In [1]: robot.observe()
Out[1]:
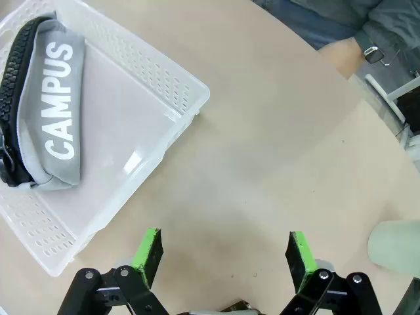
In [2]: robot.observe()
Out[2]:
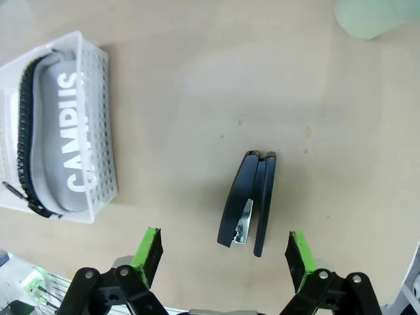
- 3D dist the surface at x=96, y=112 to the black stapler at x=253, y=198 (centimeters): 20.5
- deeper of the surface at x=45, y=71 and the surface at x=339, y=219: surface at x=339, y=219
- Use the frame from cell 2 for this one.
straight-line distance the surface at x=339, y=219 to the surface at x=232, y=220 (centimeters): 13.9
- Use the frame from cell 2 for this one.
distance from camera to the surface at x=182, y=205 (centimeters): 29.3
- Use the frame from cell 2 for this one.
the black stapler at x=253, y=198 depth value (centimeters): 24.8
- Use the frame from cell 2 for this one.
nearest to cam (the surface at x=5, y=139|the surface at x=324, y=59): surface at x=324, y=59
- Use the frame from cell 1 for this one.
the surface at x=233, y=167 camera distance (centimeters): 26.6
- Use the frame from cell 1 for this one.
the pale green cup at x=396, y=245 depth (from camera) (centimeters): 21.9
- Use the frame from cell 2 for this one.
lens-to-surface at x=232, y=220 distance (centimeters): 25.4
